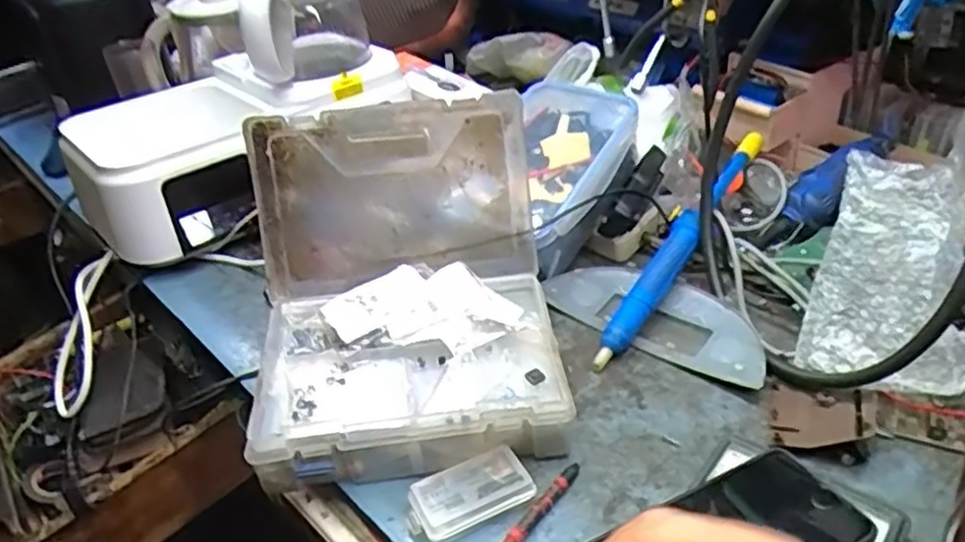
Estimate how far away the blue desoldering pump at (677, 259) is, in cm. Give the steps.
Opposite edges: (753, 131), (596, 371)
Real span ~ 27.2 cm
Span in the image = sqrt((753 - 596)**2 + (371 - 131)**2) = 287 px
Focal length ~ 730 px
Depth = focal length * real span / span in the image = 730 * 27.2 / 287 = 69.2 cm
